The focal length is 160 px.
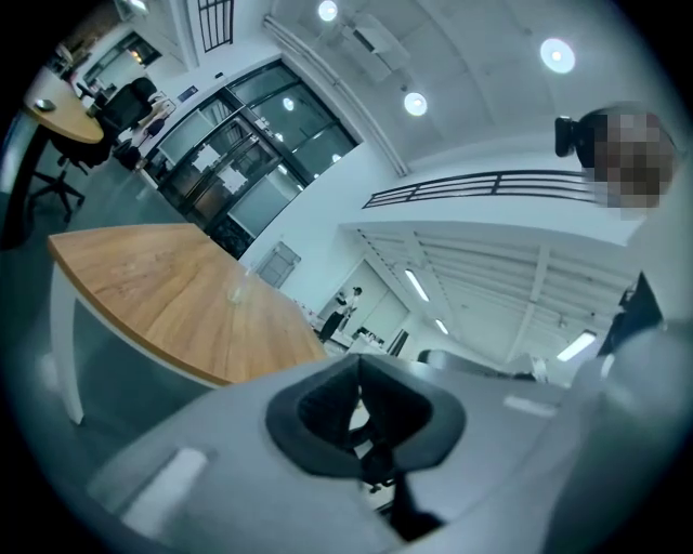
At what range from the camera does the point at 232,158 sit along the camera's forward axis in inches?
88.09

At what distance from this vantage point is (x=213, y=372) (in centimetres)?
21.5

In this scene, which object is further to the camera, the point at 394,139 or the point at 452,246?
the point at 394,139

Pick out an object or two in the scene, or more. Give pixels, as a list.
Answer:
- cup [235,290]

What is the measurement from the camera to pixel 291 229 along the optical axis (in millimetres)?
2930

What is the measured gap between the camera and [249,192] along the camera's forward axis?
2.621 meters

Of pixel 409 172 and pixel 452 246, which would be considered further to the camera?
pixel 409 172

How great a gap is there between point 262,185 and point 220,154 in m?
1.035

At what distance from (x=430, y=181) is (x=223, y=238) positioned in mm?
3608

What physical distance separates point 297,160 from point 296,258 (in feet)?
6.560

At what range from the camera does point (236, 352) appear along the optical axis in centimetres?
31.0

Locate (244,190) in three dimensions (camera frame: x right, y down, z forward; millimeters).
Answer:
(-1969, -1593, 2543)

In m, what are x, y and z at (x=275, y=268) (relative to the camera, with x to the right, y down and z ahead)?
(-1.377, -0.131, 2.886)

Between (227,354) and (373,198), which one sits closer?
(227,354)

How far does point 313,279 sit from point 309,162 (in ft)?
8.138

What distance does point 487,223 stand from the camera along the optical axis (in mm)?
1099

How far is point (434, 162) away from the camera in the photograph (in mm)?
2771

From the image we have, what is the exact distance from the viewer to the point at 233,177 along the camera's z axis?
2369mm
